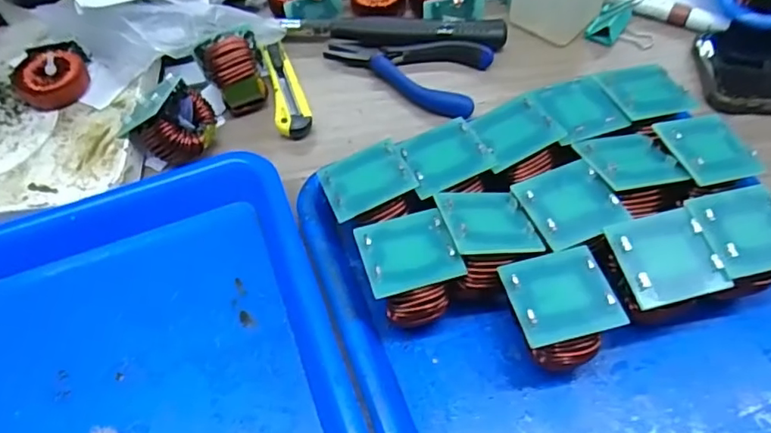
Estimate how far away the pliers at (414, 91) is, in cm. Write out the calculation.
Edges: (323, 55), (494, 57)
Physical size across the view ≈ 12.7 cm
Size in pixels = sqrt((494 - 323)^2 + (57 - 55)^2) = 171 px
Focal length ≈ 570 px
Depth = focal length * physical size / size in pixels = 570 * 12.7 / 171 = 42.3 cm
